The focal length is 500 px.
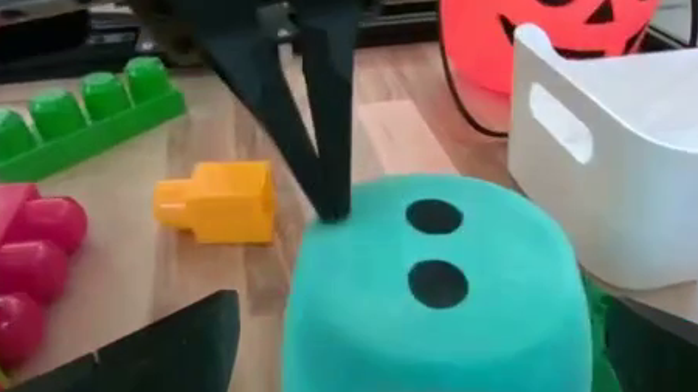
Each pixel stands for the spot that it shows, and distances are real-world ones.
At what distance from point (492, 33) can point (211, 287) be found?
246 millimetres

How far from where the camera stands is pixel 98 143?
1.095 feet

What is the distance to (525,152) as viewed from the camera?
27.8cm

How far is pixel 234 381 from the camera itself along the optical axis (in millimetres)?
197

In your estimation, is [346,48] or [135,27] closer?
[346,48]

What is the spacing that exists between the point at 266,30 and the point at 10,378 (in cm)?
17.5

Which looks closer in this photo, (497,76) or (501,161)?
(501,161)

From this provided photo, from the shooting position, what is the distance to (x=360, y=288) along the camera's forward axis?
12.7 cm

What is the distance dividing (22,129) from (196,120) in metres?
0.105

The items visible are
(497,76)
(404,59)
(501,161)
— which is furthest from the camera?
(404,59)

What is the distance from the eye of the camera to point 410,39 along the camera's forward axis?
1.549 feet

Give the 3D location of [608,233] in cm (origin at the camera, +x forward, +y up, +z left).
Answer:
(21.6, -1.6, -11.5)

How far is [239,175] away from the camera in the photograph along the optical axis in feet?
0.838

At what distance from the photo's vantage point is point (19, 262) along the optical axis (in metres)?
0.217

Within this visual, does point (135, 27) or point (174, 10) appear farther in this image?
point (135, 27)

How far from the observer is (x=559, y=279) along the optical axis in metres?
0.128

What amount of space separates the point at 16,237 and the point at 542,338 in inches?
8.96

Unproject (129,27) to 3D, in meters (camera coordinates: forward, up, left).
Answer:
(0.460, 0.147, 0.190)

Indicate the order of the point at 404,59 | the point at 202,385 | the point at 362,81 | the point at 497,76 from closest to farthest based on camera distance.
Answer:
the point at 202,385 → the point at 497,76 → the point at 362,81 → the point at 404,59

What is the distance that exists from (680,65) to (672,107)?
29 mm

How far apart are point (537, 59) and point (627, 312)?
176 millimetres

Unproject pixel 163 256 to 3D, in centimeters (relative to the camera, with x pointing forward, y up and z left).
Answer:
(25.7, -3.1, 9.2)

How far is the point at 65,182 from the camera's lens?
0.312 meters
